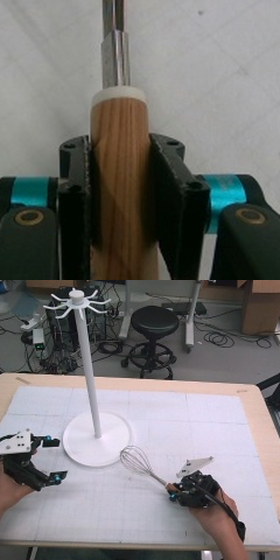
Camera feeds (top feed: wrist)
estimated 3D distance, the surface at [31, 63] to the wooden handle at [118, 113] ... 6.3 cm
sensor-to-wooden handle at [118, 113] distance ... 8.6 cm
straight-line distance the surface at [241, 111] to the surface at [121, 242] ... 7.9 cm
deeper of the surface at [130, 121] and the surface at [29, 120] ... The surface at [29, 120]
